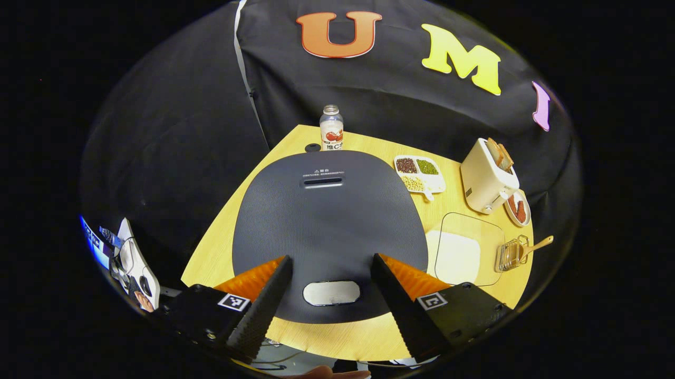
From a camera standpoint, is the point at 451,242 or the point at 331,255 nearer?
the point at 331,255

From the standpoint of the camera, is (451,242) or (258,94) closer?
(451,242)

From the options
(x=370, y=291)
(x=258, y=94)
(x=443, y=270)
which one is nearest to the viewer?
(x=370, y=291)

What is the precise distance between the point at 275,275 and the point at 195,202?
2.796ft

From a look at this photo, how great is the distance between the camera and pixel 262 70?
53.0 cm

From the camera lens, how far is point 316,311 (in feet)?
0.381

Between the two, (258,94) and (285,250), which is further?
(258,94)

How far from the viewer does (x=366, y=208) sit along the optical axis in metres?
0.183

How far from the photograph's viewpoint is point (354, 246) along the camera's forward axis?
0.157m

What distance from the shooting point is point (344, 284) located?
0.134 m

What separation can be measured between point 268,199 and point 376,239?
131mm

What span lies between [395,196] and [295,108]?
0.694 metres

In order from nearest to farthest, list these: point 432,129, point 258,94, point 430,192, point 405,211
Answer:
point 405,211 → point 430,192 → point 432,129 → point 258,94

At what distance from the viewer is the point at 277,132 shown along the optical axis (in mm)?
846

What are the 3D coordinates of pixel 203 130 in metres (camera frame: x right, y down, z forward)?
(-0.585, -0.299, 0.529)

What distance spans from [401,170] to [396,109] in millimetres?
301

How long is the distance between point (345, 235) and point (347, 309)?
3.44 inches

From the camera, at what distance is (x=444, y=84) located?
384 mm

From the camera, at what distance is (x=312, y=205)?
7.29 inches

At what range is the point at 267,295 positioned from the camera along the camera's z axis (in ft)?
0.266

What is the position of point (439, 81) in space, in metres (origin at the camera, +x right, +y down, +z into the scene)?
(0.363, -0.430, 0.383)

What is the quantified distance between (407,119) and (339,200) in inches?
21.76

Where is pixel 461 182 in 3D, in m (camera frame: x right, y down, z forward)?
(0.398, -0.024, 0.425)
